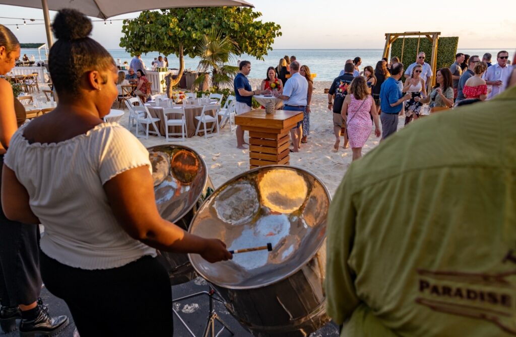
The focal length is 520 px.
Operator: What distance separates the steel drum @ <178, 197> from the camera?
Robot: 2.34m
